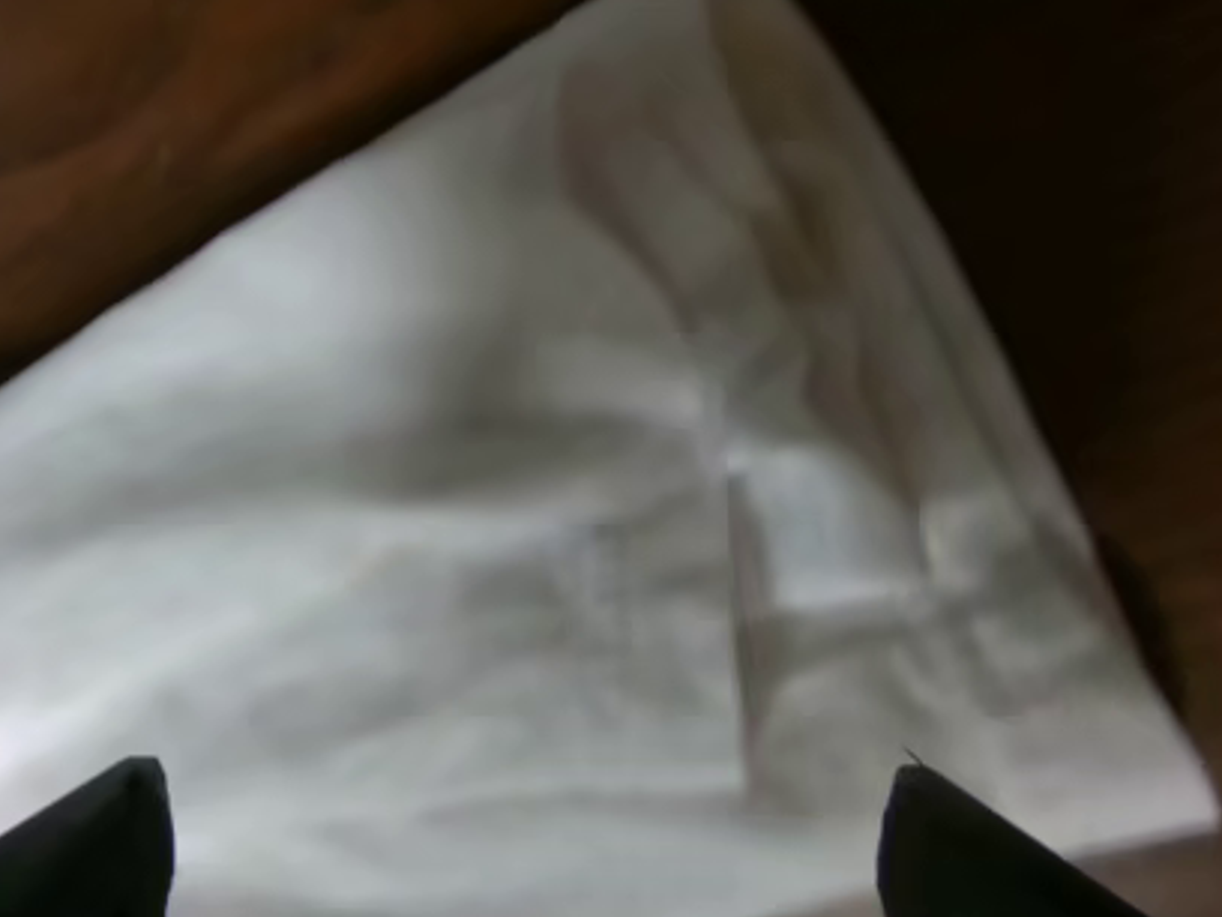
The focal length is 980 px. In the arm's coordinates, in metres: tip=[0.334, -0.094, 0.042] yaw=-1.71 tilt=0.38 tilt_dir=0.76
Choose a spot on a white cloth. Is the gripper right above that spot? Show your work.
White cloth: pixel (513, 522)
Spot straight below the gripper: (638, 647)
Offset right in the picture ≈ -0.021 m
Offset up in the picture ≈ 0.017 m
Picture right, in the arm's axes = (cos(yaw), sin(yaw)) = (cos(-1.71), sin(-1.71)) = (-0.139, -0.990)
Picture up, in the arm's axes = (-sin(yaw), cos(yaw)) = (0.990, -0.139)
Move = offset right × picture right + offset up × picture up = -0.021 × (-0.139, -0.990) + 0.017 × (0.990, -0.139) = (0.020, 0.018) m
Target = tip + move = (0.334, -0.094) + (0.020, 0.018) = (0.354, -0.076) m
Length of the move = √(0.020² + 0.018²) = 0.027 m
Lined up (within 0.02 m)? 0.027 ≥ 0.02, so no
